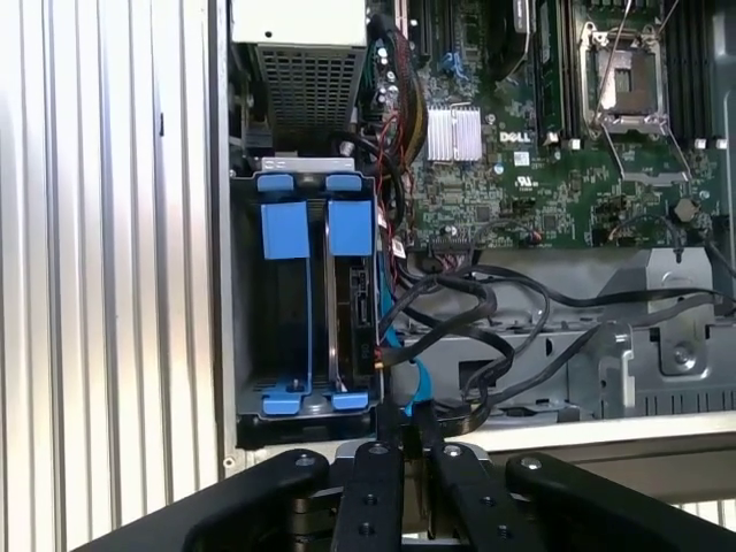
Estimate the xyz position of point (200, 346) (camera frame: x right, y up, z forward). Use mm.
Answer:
(-129, -50, 351)

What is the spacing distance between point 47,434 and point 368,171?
302mm

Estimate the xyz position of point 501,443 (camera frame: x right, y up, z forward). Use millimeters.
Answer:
(63, -75, 211)

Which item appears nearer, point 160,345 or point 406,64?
point 406,64

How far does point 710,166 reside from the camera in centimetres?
39.3

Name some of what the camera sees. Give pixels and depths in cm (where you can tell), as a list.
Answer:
- blue wire (423, 381)
- disk (351, 229): 21.7 cm

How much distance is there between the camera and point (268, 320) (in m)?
0.345

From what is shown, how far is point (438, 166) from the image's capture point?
0.362 m

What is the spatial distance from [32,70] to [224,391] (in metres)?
0.317

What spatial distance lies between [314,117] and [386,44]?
2.63 inches

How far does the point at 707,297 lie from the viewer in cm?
27.2

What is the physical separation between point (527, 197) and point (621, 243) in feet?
0.303

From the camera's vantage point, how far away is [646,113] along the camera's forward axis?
385 mm

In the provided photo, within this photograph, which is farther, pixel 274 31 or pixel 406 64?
pixel 406 64

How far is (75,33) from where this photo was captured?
347 mm

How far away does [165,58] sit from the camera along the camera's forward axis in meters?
0.358

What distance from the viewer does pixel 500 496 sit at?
0.090m

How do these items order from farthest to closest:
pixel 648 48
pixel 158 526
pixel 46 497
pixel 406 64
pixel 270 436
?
pixel 648 48 > pixel 46 497 > pixel 406 64 > pixel 270 436 > pixel 158 526
